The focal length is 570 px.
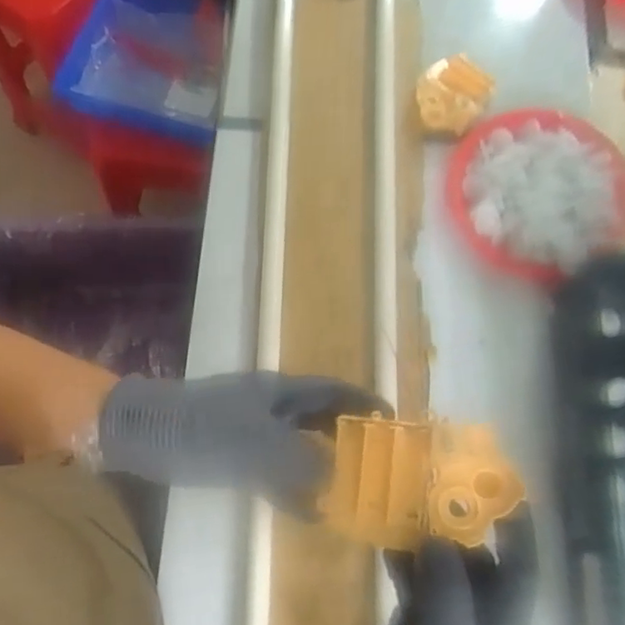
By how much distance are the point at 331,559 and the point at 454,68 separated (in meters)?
0.51

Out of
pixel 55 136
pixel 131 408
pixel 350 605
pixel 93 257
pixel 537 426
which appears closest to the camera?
pixel 131 408

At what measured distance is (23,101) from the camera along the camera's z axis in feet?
5.21

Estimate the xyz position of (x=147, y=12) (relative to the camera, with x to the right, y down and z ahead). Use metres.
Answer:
(-0.284, -0.517, 1.016)

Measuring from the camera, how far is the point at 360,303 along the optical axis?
564 millimetres

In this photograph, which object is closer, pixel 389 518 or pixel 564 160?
pixel 389 518

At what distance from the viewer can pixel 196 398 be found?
31.4cm

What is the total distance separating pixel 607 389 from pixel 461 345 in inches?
5.40

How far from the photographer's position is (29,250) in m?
0.95

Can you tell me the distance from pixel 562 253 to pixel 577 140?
126 mm

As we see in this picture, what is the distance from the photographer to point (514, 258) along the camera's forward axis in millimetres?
557

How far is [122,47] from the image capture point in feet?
3.43

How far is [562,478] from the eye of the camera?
1.661ft

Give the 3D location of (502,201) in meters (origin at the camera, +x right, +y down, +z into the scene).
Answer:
(0.184, -0.107, 0.555)

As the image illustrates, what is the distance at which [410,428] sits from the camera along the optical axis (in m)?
0.31

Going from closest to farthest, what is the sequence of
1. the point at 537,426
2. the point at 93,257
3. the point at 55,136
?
the point at 537,426 < the point at 93,257 < the point at 55,136

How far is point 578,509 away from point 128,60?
3.263ft

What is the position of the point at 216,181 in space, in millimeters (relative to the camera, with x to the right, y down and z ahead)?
(-100, -138, 609)

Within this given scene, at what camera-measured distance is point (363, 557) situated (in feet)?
1.53

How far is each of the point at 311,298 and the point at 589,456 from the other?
29.8cm

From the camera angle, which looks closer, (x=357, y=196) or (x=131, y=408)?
(x=131, y=408)

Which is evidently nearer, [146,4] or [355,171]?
[355,171]

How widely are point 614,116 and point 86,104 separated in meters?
0.79
